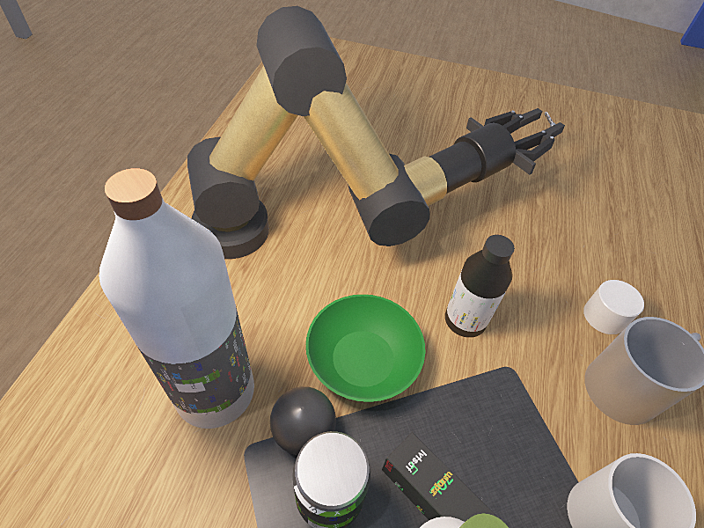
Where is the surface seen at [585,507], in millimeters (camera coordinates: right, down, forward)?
(218, 227, 456)

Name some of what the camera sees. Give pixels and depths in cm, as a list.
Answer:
- mug (657, 358): 56.1 cm
- bowl (365, 348): 58.5 cm
- ball (301, 417): 46.5 cm
- cylinder (613, 306): 59.2 cm

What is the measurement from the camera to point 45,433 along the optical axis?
508 mm

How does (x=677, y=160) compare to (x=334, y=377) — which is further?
(x=677, y=160)

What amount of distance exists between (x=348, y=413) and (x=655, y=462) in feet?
0.965

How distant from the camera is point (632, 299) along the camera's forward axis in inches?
23.60

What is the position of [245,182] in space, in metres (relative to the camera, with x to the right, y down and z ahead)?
(-0.125, -0.095, 0.574)

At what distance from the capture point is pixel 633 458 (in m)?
0.441

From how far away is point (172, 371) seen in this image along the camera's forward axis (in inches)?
16.16

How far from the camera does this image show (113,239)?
323 mm

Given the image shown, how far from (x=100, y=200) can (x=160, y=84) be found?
0.795 meters

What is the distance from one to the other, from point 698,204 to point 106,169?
2.002 meters

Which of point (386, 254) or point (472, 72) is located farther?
point (472, 72)

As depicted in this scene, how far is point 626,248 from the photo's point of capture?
0.712 metres

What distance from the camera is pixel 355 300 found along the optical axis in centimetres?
59.0

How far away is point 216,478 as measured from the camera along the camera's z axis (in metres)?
0.491

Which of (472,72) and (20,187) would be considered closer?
(472,72)

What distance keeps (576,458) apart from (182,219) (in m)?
0.469
